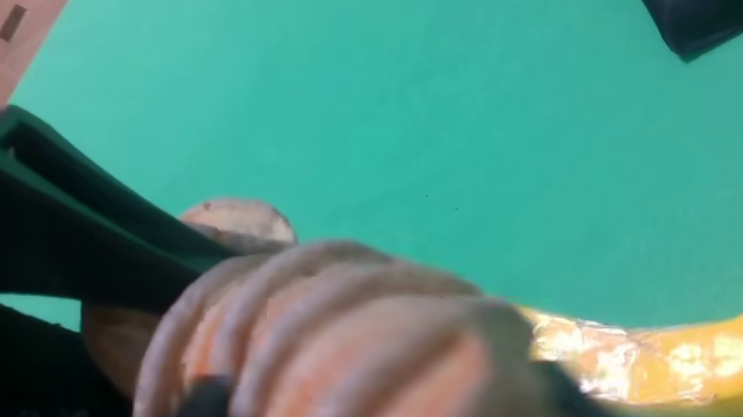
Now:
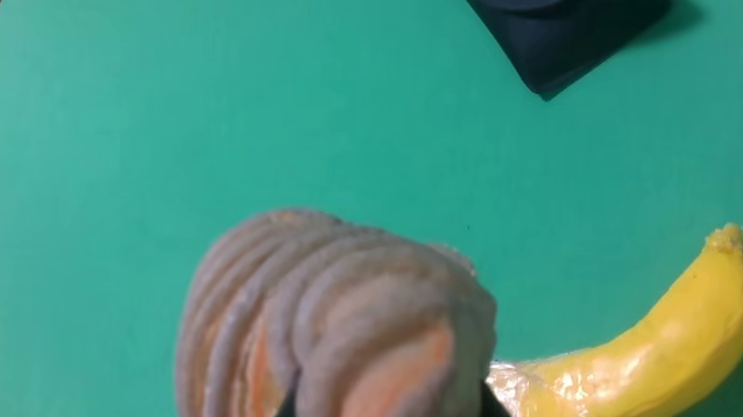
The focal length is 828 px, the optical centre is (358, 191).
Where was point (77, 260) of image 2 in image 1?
[177, 179]
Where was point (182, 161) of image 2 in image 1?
[289, 91]
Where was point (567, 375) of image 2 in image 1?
[685, 347]
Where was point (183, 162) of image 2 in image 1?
[290, 93]
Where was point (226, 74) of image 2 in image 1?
[342, 7]
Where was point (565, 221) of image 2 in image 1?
[692, 190]
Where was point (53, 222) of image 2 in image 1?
[157, 140]
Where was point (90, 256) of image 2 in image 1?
[191, 177]
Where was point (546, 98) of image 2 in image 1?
[686, 60]
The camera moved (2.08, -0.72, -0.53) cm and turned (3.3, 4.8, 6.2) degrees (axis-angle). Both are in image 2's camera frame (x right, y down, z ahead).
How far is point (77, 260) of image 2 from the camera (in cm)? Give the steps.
Same point in image 1: (177, 179)
Lens distortion: small
Without the rotation = (177, 179) rotated by (-3.3, -4.8, -6.2) degrees = (105, 251)
Shift in x = 105 − 77 = 28 px
Pixels from centre = 105 − 358 = -253 px
Depth = (focal length × move right − pixels from centre × move ahead) ÷ shift = (828 × 2.08 − (-253) × (-0.53)) ÷ 28 = (1722.24 − 134.09) ÷ 28 = 1588.15 ÷ 28 = 56.7 cm
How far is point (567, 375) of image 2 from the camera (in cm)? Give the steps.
Same point in image 1: (685, 347)
Lens distortion: small
Without the rotation = (685, 347) rotated by (-3.3, -4.8, -6.2) degrees = (627, 359)
Shift in x = 627 − 567 = 60 px
Pixels from centre = 627 − 358 = 269 px
Depth = (focal length × move right − pixels from centre × move ahead) ÷ shift = (828 × 2.08 − 269 × (-0.53)) ÷ 60 = (1722.24 − (-142.57)) ÷ 60 = 1864.81 ÷ 60 = 31.1 cm
